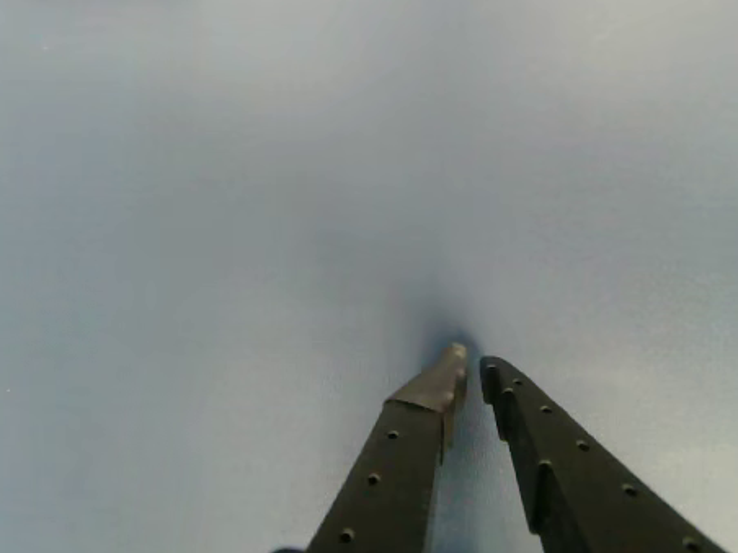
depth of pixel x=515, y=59 13.3 cm
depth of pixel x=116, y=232 15.3 cm
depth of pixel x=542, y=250 13.2 cm
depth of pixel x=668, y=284 12.7 cm
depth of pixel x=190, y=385 14.9 cm
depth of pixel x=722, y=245 12.4 cm
